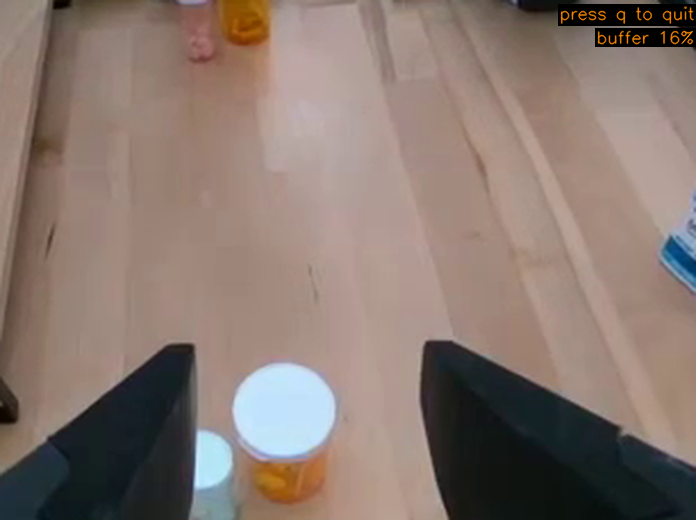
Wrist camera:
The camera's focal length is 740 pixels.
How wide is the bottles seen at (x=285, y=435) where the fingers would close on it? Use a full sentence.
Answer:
The bottles seen at (x=285, y=435) is roughly 4.2 cm across.
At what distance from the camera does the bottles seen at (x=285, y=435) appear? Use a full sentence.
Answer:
The depth of the bottles seen at (x=285, y=435) is 31.7 cm.
